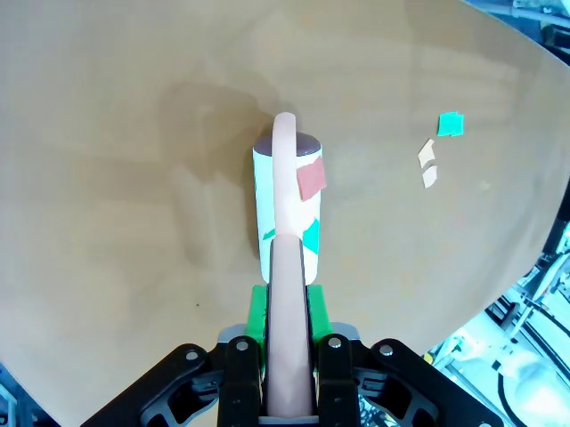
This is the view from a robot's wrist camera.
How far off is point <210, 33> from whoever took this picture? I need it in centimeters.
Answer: 16 cm
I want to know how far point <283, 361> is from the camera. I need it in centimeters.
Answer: 10 cm
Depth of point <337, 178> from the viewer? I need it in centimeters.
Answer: 25 cm
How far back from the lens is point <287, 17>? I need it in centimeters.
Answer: 17 cm
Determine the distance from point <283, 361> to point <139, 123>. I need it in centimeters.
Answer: 14 cm
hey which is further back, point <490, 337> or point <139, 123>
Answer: point <490, 337>
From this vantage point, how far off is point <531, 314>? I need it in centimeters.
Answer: 162 cm
